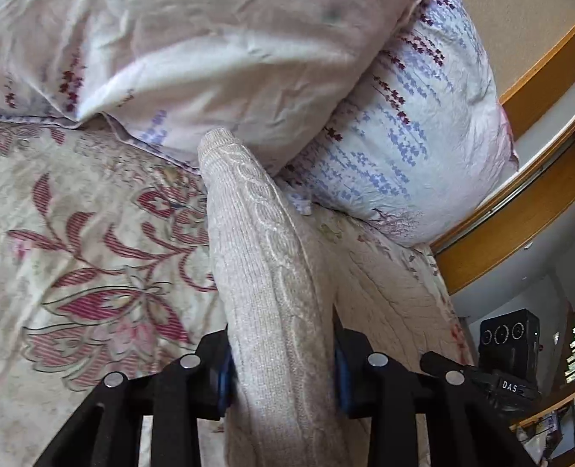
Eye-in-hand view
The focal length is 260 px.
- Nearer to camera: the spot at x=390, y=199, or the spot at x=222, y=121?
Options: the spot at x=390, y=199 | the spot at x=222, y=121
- the spot at x=222, y=121
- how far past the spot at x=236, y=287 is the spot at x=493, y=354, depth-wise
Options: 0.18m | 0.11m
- 0.11m
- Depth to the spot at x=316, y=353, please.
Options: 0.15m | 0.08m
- 0.08m
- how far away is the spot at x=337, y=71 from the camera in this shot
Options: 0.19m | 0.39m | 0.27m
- 0.19m
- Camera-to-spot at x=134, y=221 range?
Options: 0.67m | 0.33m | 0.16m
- 0.16m
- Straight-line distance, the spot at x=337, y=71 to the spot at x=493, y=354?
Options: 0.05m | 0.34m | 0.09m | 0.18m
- 0.34m
